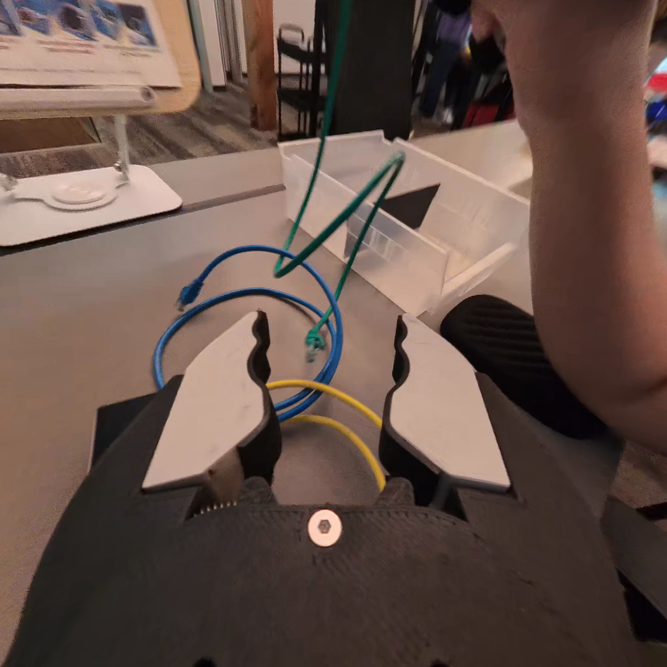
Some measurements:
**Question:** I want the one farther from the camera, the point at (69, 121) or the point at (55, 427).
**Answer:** point at (69, 121)

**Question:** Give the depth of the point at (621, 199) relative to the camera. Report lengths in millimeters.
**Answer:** 165

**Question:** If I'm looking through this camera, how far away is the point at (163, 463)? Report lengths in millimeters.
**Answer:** 64

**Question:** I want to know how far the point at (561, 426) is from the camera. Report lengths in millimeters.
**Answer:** 268

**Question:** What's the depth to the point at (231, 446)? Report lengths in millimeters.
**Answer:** 68

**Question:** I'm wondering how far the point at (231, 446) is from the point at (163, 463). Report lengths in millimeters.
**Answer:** 15

